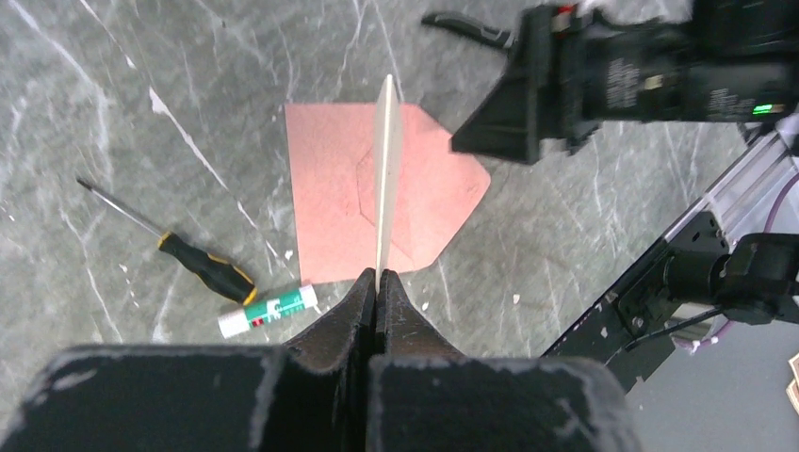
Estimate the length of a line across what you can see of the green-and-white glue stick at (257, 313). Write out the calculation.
Physical size ≈ 8.2 cm
Endpoints: (219, 327), (315, 293)
Apparent size = sqrt((315 - 219)^2 + (327 - 293)^2) = 102 px
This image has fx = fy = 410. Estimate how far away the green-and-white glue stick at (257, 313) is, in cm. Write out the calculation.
Depth = focal length * physical size / apparent size = 410 * 8.2 / 102 = 33.0 cm
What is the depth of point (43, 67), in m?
0.308
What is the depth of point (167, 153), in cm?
33.5
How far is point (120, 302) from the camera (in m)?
0.323
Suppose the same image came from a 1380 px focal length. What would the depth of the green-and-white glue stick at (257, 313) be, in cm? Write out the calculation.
Depth = focal length * physical size / apparent size = 1380 * 8.2 / 102 = 110.9 cm
